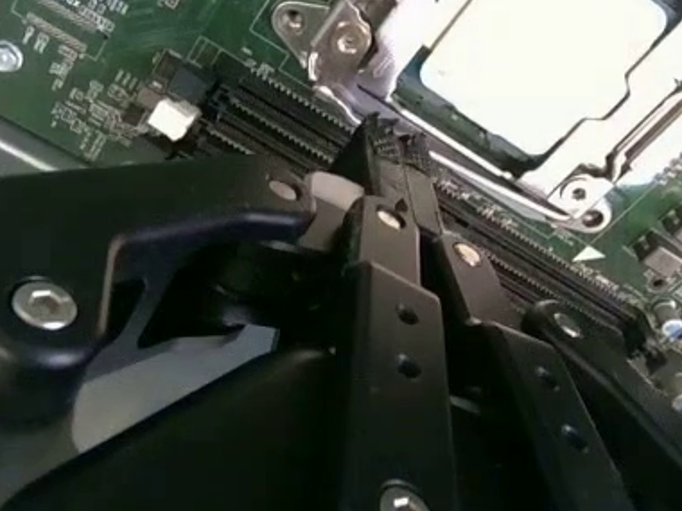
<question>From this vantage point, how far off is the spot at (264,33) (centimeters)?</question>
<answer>16.0 centimeters</answer>
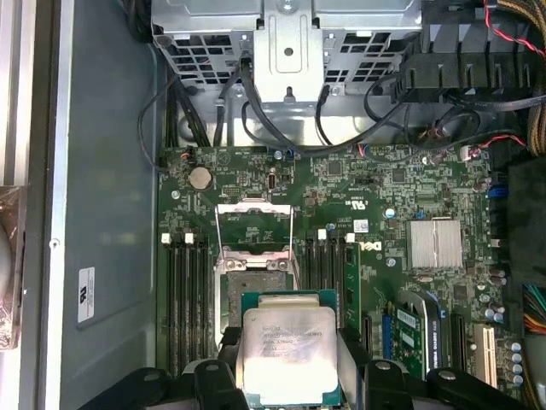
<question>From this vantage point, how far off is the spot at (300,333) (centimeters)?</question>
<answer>15.3 centimeters</answer>
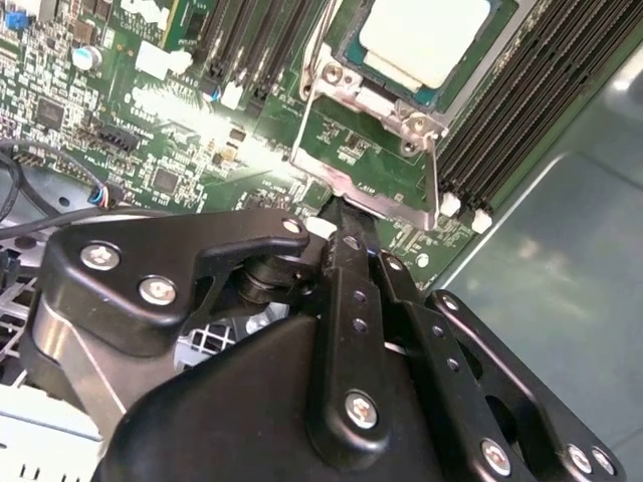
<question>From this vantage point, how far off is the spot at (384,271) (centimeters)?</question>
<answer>12.3 centimeters</answer>
